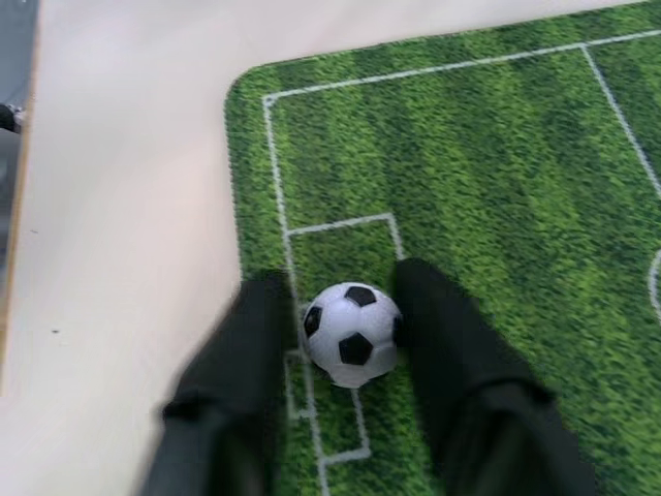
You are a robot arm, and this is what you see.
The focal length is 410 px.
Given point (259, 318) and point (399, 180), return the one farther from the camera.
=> point (399, 180)
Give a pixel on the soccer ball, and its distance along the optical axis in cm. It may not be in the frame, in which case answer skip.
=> (351, 335), 8 centimeters
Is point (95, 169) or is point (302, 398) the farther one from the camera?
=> point (95, 169)
